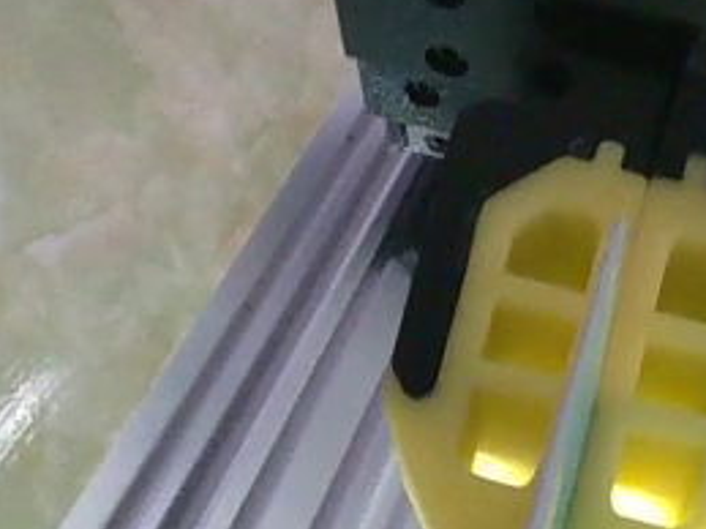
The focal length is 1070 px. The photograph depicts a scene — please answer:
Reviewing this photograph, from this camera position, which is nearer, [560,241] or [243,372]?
[560,241]

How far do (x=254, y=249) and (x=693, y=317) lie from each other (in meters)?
0.275

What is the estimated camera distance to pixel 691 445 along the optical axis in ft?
0.400

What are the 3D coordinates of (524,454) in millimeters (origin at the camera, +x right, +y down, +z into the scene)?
(21, 23, 130)

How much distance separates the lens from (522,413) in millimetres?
129

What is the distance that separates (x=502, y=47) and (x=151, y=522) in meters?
0.236

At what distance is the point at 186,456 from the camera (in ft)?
1.169

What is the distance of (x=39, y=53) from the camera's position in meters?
0.344

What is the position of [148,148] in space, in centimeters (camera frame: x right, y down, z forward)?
(-6.6, -3.9, 36.7)

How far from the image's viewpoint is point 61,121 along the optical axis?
13.57 inches

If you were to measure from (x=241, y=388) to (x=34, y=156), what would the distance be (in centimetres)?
10.3

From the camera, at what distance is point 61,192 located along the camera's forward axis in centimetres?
34.0

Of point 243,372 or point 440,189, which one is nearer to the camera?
point 440,189

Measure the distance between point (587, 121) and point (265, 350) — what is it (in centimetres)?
26.6

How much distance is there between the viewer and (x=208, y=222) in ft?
1.246

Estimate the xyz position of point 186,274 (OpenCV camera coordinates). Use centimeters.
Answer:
(-5.4, 0.3, 36.9)

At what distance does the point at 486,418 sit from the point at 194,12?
29.4 cm

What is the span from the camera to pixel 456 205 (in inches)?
5.27

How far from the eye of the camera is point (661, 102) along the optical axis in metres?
0.134
